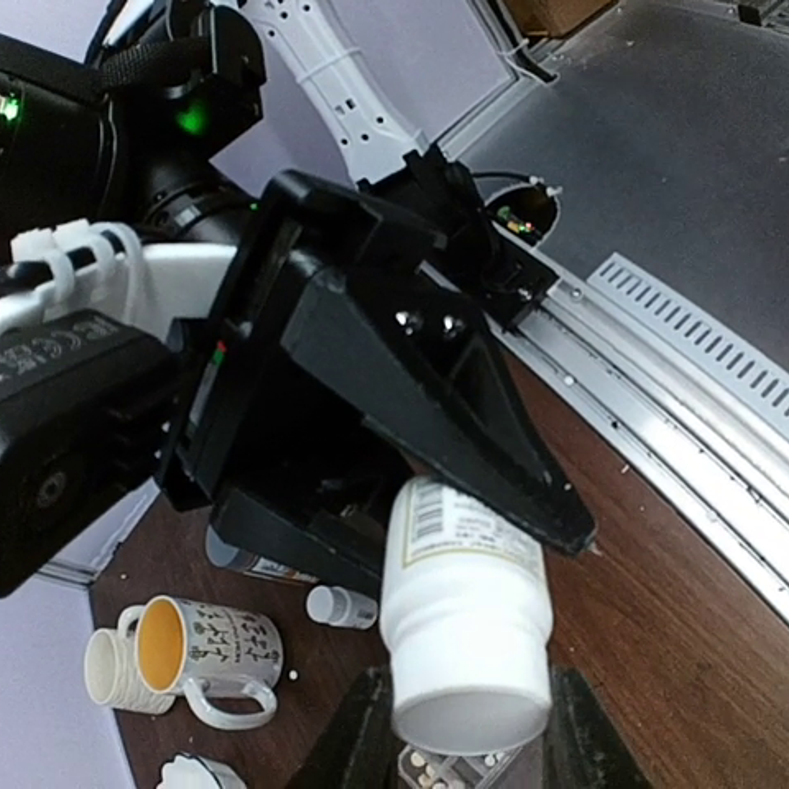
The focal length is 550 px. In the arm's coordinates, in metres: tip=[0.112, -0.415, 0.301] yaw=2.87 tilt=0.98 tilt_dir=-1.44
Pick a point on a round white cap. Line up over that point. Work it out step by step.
Round white cap: at (472, 682)
Spot straight below the gripper: (469, 698)
Offset right in the picture: about 0.009 m
Offset up in the picture: about 0.004 m
Picture right, in the arm's axes = (cos(yaw), sin(yaw)) = (cos(2.87), sin(2.87)) = (-0.963, 0.268)
Picture up, in the arm's axes = (-sin(yaw), cos(yaw)) = (-0.268, -0.963)
Move = offset right * picture right + offset up * picture up = 0.009 * (-0.963, 0.268) + 0.004 * (-0.268, -0.963) = (-0.010, -0.001) m
Target = tip + move = (0.112, -0.415) + (-0.010, -0.001) = (0.102, -0.416) m
Length of the move = sqrt((-0.010)^2 + (-0.001)^2) = 0.010 m
Lined up already (within 0.02 m)? 0.010 < 0.02, so yes
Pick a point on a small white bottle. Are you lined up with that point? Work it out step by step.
Small white bottle: at (334, 607)
Spot straight below the gripper: (469, 698)
Offset right in the picture: about -0.253 m
Offset up in the picture: about 0.044 m
Picture right, in the arm's axes = (cos(yaw), sin(yaw)) = (cos(2.87), sin(2.87)) = (-0.963, 0.268)
Picture up, in the arm's axes = (-sin(yaw), cos(yaw)) = (-0.268, -0.963)
Move = offset right * picture right + offset up * picture up = -0.253 * (-0.963, 0.268) + 0.044 * (-0.268, -0.963) = (0.232, -0.110) m
Target = tip + move = (0.112, -0.415) + (0.232, -0.110) = (0.344, -0.525) m
Length of the move = sqrt(0.232^2 + (-0.110)^2) = 0.257 m
Lined up (within 0.02 m)? 0.257 >= 0.02, so no
